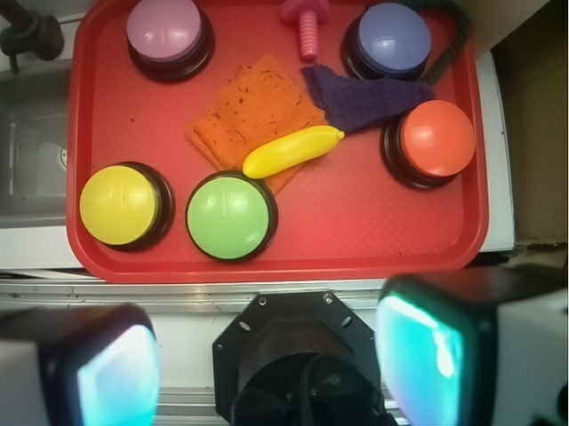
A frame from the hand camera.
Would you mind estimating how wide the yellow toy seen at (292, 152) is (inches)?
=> 1.0 in
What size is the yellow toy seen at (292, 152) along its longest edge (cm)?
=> 8.9 cm
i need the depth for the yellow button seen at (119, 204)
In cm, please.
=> 24.7 cm
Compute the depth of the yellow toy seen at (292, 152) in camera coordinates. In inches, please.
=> 9.8 in
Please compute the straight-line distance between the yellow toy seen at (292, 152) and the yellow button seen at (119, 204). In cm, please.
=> 15.4 cm
